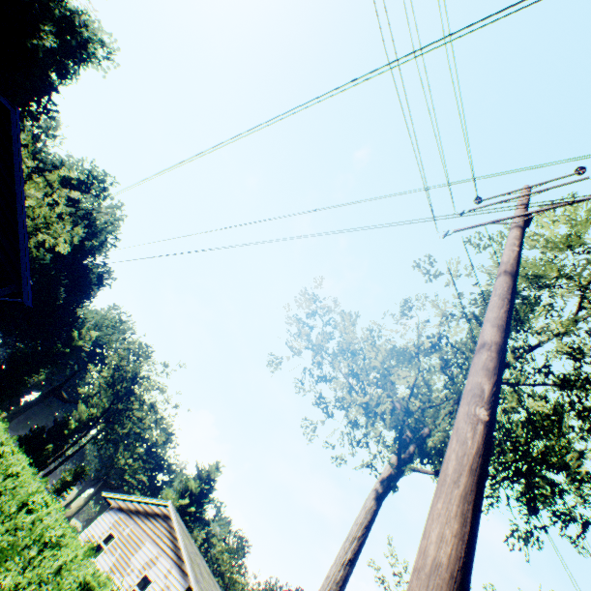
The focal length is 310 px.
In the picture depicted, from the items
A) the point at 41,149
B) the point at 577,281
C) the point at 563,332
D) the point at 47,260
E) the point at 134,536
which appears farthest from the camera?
the point at 41,149

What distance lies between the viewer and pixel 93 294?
63.8m

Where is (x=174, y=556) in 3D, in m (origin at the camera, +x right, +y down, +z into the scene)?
(-7.28, 15.69, 18.86)

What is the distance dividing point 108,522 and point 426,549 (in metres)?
29.2

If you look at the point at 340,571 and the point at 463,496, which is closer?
the point at 463,496

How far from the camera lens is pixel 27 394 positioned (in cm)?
7879

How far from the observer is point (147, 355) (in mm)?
49741

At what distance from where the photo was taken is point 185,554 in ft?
60.0

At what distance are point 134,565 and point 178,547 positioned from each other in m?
2.69

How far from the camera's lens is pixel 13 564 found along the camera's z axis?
7.92 meters

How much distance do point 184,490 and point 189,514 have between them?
13.2 ft

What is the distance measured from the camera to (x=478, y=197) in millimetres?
7873

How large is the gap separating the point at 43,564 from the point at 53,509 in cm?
250

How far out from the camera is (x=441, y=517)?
1.46 metres

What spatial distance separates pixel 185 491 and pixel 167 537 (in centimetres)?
4753

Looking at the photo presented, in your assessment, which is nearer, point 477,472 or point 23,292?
point 477,472

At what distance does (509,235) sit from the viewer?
4.66 meters

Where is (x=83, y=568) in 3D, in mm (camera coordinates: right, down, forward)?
(-5187, 6665, 7656)

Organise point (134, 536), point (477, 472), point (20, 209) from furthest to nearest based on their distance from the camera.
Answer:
point (134, 536) → point (20, 209) → point (477, 472)

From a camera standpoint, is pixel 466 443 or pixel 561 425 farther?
pixel 561 425

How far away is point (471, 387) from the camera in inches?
84.0

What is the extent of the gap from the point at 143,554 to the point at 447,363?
2157cm

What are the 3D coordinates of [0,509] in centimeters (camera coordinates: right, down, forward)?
(-924, 668, 974)
